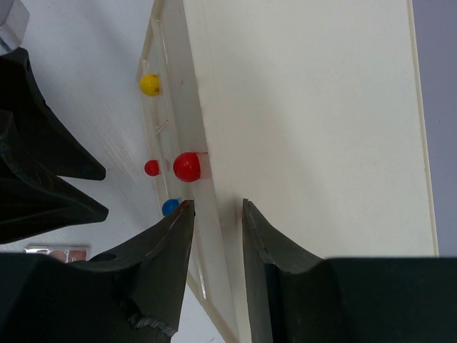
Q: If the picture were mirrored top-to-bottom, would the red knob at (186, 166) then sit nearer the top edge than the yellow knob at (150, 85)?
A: yes
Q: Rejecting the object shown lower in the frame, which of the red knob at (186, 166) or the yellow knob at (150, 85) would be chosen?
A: the yellow knob
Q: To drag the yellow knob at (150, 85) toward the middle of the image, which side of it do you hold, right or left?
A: right
